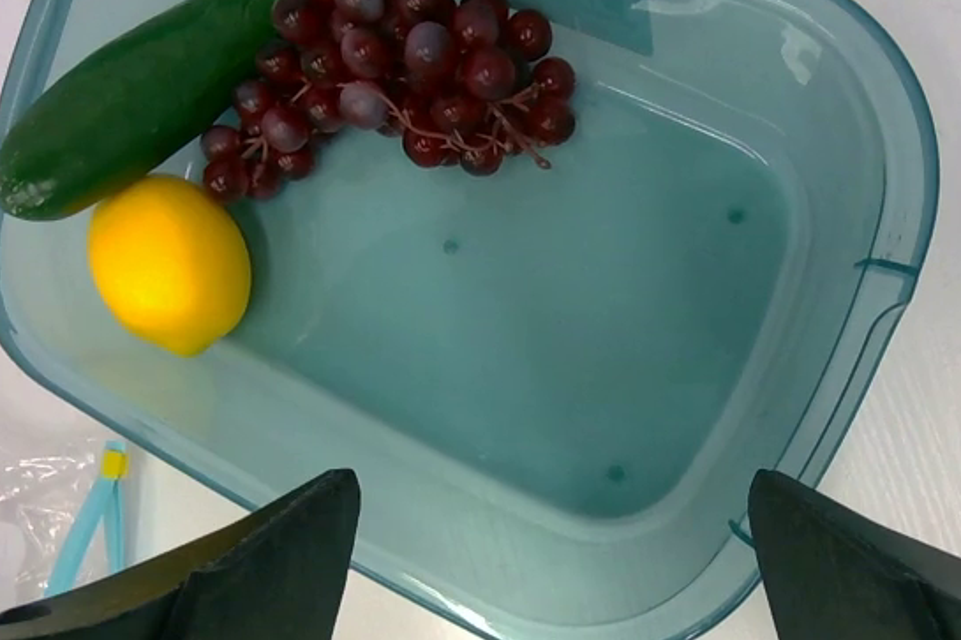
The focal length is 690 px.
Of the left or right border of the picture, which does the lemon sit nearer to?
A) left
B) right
A) left
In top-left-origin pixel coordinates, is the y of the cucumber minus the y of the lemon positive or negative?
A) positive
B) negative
B) negative
